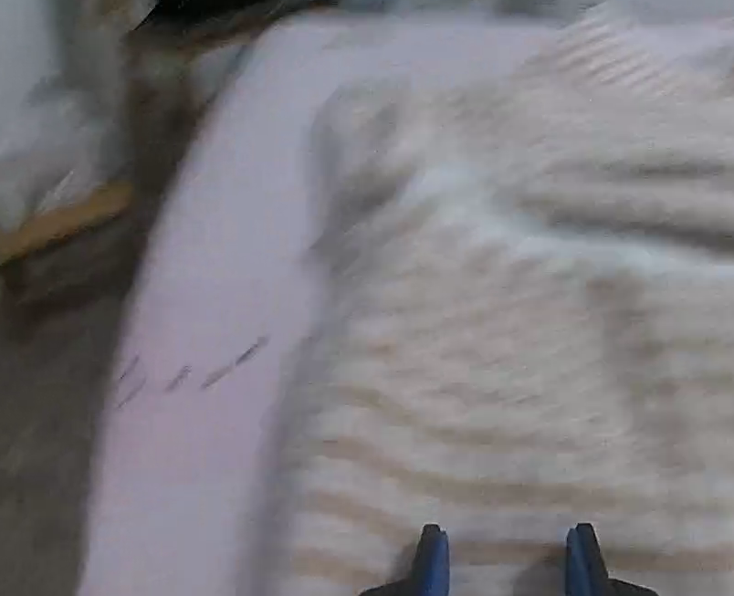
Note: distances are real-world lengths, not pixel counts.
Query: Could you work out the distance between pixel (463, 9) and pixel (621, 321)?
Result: 1.654 meters
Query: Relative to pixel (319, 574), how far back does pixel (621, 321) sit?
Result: Pixel (621, 321) is 0.047 meters farther back.
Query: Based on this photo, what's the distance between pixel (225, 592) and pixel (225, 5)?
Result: Approximately 1.076 meters.
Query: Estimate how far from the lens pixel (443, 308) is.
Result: The camera is 0.159 meters from pixel (443, 308).
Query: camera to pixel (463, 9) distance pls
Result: I'd estimate 1.535 meters.
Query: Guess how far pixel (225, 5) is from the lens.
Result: Roughly 0.953 meters.
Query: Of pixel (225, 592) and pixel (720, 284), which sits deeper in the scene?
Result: I think pixel (720, 284).
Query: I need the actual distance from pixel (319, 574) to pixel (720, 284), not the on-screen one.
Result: Somewhere around 0.147 meters.
